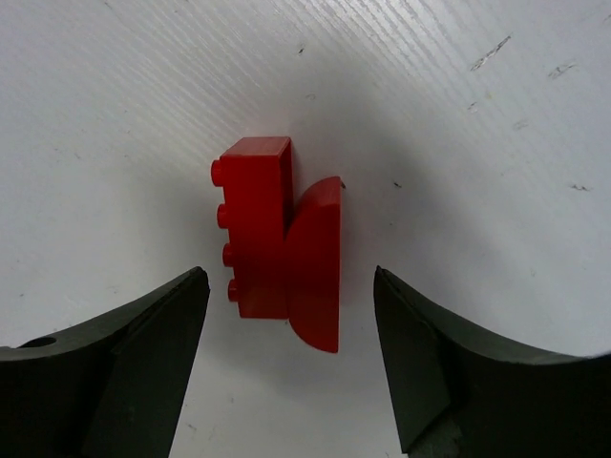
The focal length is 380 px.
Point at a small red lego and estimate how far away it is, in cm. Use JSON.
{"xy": [283, 258], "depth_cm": 13.2}
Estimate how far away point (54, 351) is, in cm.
6.7
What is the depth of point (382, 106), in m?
0.138
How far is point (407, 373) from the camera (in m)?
0.103
